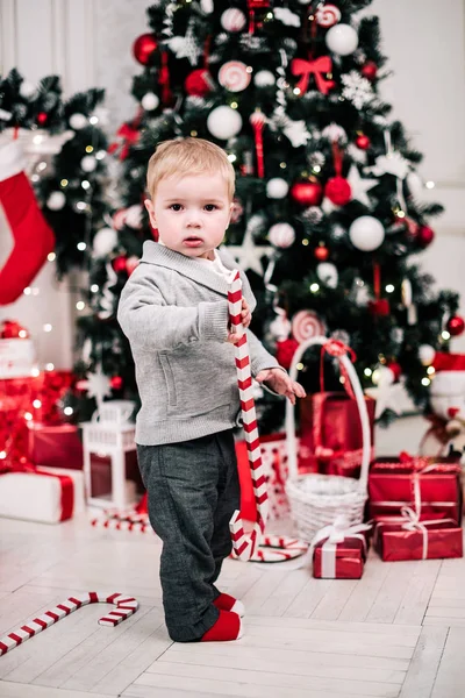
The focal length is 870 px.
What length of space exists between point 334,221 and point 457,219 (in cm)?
160

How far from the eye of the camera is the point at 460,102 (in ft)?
14.2

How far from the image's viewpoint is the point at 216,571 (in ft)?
6.35

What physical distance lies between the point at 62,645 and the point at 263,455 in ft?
3.73

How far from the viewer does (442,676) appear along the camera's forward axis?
1624 millimetres

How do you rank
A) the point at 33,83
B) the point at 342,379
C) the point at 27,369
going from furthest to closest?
1. the point at 33,83
2. the point at 27,369
3. the point at 342,379

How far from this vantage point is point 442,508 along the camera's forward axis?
2488 millimetres

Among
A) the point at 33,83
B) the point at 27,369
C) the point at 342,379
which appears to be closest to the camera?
the point at 342,379

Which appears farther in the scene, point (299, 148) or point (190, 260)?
point (299, 148)

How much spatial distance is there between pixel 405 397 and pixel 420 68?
165 centimetres

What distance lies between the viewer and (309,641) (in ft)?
5.96

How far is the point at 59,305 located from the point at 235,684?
244 centimetres

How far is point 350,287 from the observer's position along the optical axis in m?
2.93

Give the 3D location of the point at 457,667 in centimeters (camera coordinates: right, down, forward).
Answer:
(43, 60, 166)

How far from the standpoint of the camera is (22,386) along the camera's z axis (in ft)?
10.2

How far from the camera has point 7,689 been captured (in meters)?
1.62

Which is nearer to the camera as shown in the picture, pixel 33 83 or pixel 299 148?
pixel 299 148

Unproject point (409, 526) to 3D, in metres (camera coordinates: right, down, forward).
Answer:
(0.48, 0.48, 2.39)

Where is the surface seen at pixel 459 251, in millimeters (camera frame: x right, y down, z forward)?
(1150, -491, 4426)

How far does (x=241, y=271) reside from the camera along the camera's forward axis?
1938mm

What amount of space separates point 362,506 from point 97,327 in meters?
1.19

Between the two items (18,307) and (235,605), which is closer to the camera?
(235,605)

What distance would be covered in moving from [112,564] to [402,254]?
1464mm
